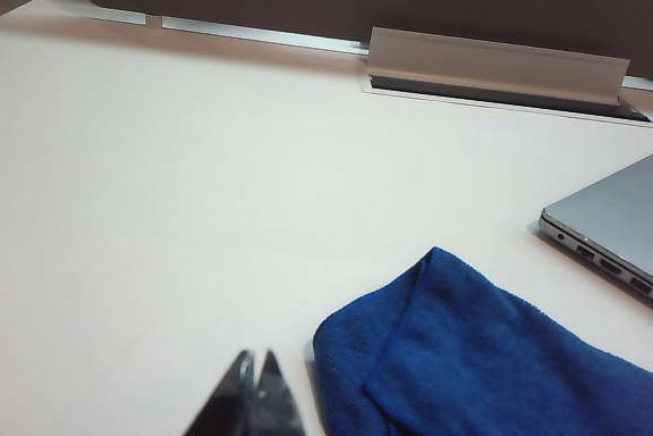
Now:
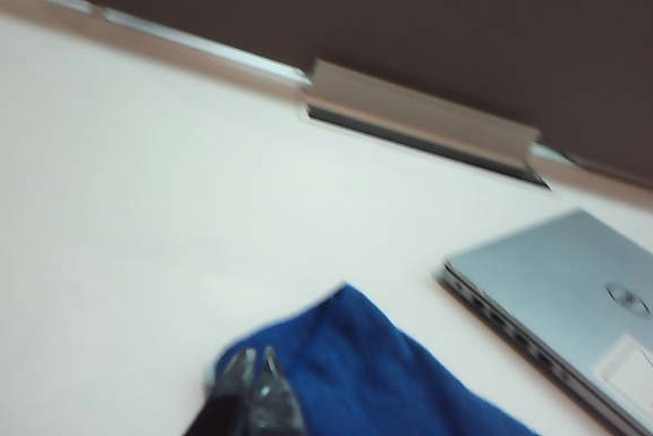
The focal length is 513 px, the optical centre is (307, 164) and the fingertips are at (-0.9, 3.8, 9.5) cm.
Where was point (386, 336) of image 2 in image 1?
[487, 297]
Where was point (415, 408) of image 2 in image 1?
[530, 367]
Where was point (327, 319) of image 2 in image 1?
[420, 286]
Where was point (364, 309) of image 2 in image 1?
[459, 271]
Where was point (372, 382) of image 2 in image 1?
[478, 344]
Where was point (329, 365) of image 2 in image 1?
[430, 331]
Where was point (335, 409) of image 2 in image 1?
[443, 375]
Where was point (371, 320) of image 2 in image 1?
[468, 282]
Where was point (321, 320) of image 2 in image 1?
[414, 288]
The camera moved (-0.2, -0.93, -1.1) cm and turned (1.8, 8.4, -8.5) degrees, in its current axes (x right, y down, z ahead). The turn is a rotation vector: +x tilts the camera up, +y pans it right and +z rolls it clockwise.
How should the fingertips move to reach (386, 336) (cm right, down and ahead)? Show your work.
In image 1: (487, 297)
Lens distortion: small
Corrected for the turn = (487, 297) rotated by (-1.8, -8.4, 8.5) degrees = (386, 328)
Parallax in y = 328 − 336 = -8 px, too small to triangulate
Depth ≈ 33.4 cm
Right of the camera = (x − centre x) × depth ÷ focal length = (386 − 307) × 33.4 ÷ 513 = 5.1 cm
Down from the camera = (y − centre y) × depth ÷ focal length = (336 − 164) × 33.4 ÷ 513 = 11.2 cm
From the fingertips = (right, down, depth) − fingertips = (5.1, 11.2, 33.4) − (-0.9, 3.8, 9.5) = (6.0, 7.4, 23.9) cm
Between the fingers? no
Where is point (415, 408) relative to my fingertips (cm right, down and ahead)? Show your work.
In image 1: (530, 367)
Lens distortion: small
Corrected for the turn = (530, 367) rotated by (-1.8, -8.4, 8.5) degrees = (416, 400)
Parallax in y = 400 − 408 = -8 px, too small to triangulate
Depth ≈ 30.2 cm
Right of the camera ≈ 6.3 cm
Down from the camera ≈ 14.2 cm
From the fingertips = (right, down, depth) − fingertips = (6.3, 14.2, 30.2) − (-0.9, 3.8, 9.5) = (7.2, 10.4, 20.7) cm
Between the fingers? no
